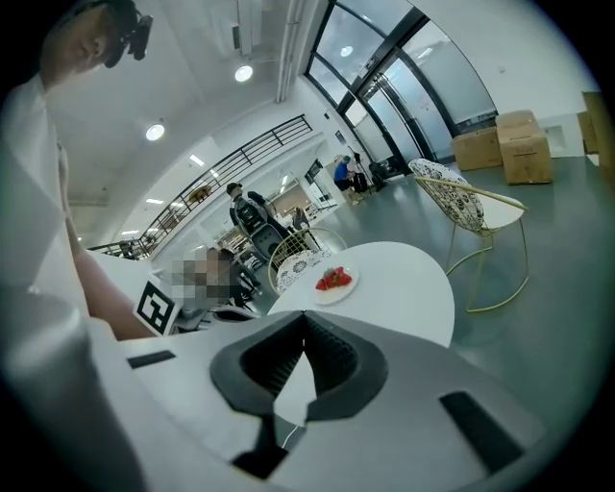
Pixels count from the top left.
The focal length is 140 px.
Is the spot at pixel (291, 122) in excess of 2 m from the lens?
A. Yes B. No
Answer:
A.
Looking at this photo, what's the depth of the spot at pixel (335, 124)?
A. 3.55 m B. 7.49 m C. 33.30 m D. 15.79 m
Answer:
A.
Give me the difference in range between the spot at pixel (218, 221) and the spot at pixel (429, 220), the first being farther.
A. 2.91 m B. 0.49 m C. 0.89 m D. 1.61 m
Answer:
A.
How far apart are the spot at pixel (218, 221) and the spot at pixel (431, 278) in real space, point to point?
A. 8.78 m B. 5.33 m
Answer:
B.
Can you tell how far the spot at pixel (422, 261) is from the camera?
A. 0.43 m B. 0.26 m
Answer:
B.
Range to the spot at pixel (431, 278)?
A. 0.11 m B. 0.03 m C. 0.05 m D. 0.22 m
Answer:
D.
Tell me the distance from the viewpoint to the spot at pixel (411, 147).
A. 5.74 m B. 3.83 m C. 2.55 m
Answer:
C.
